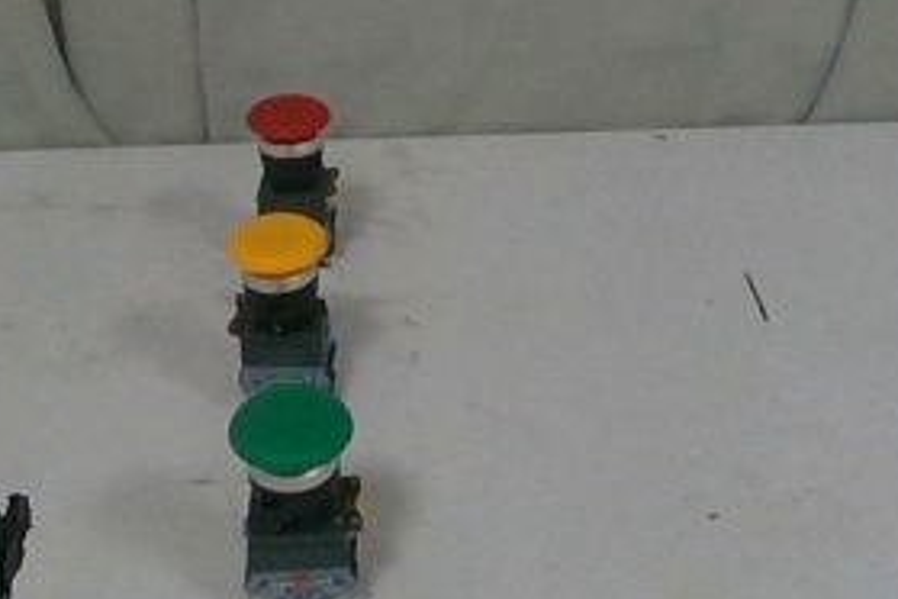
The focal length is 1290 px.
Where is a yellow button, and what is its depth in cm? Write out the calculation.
Pixel: (275, 246)
Edges: (230, 246), (326, 246)
Apparent size = 326 - 230 = 96 px
True size ≈ 3.7 cm
Distance from the camera = focal length · true size / apparent size = 1290 · 3.7 / 96 = 49.7 cm
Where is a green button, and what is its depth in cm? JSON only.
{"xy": [291, 429], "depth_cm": 39.4}
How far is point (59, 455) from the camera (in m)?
0.504
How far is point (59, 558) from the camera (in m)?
0.457
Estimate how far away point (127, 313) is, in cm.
58.4
